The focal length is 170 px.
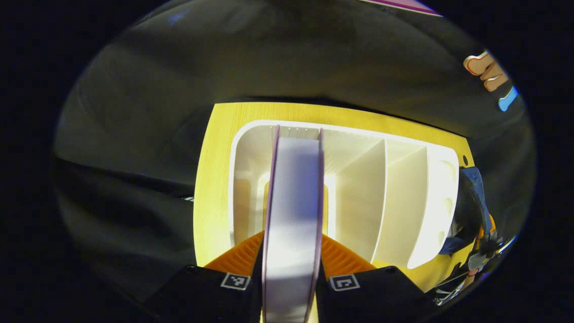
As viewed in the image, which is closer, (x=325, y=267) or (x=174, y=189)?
(x=325, y=267)

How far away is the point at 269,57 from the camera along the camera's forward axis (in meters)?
0.194

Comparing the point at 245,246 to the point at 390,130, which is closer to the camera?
the point at 245,246

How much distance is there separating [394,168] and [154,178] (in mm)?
589

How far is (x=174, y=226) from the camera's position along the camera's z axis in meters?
0.451

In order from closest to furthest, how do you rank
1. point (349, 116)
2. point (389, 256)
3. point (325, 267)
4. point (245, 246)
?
1. point (325, 267)
2. point (245, 246)
3. point (389, 256)
4. point (349, 116)

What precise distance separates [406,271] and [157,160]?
770mm

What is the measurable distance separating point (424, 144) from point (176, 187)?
655 mm

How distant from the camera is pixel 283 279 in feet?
0.267

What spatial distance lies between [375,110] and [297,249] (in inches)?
16.05

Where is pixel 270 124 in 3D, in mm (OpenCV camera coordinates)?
(-16, -43, 162)

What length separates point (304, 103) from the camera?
0.361 metres

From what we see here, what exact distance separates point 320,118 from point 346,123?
68 mm

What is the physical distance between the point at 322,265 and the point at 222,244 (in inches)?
10.65

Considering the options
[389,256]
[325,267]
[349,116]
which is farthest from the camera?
[349,116]

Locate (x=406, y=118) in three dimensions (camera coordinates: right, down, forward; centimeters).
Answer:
(35.2, -15.3, 37.2)

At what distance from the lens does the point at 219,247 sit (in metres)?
0.271

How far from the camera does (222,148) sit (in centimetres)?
32.4

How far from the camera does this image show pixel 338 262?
87 mm

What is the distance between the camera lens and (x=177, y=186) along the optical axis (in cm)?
45.0

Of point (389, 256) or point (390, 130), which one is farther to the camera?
point (390, 130)

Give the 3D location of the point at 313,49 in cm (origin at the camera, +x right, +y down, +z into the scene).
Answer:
(3.4, -18.1, 17.5)

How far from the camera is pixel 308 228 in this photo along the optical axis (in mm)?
101
